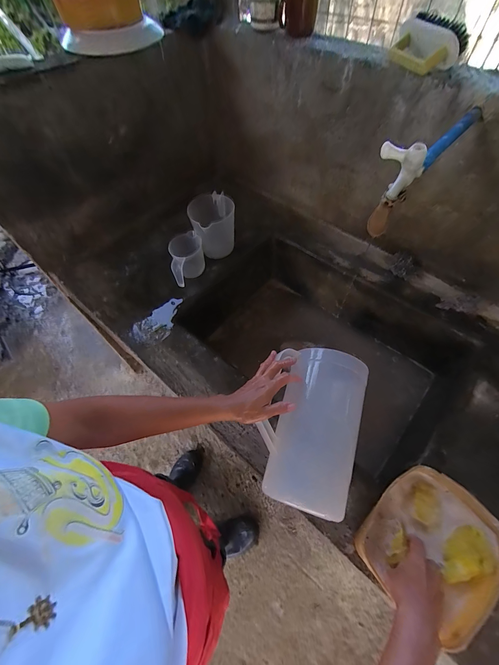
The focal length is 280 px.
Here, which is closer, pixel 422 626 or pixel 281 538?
pixel 422 626

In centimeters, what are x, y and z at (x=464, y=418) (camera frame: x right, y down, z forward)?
(44.4, 17.9, 57.2)

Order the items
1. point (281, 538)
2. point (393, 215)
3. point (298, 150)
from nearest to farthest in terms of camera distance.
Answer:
1. point (393, 215)
2. point (298, 150)
3. point (281, 538)

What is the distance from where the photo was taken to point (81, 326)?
149.7cm

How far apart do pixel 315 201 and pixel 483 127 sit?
1.321ft

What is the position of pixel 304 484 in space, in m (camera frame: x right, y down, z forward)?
(0.088, 0.247, 0.449)

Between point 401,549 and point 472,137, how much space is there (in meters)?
0.74

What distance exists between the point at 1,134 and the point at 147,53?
1.195ft

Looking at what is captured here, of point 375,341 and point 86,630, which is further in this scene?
point 375,341

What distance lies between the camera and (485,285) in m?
0.68

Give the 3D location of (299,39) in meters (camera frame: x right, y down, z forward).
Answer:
(0.115, -0.671, 0.632)

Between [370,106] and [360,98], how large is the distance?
2.9 cm

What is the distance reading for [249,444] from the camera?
0.56 metres

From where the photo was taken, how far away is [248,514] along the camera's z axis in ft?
3.64

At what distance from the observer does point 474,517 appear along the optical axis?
45.0cm

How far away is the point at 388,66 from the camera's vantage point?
54.1 centimetres

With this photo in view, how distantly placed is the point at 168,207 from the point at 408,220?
731mm

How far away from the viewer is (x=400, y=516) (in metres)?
0.46

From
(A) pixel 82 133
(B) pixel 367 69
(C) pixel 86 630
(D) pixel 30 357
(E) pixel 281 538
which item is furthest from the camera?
(D) pixel 30 357

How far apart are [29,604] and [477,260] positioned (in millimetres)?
894

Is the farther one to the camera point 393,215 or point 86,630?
point 393,215

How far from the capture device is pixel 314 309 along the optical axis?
3.138 ft

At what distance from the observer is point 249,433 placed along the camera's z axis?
57.3cm
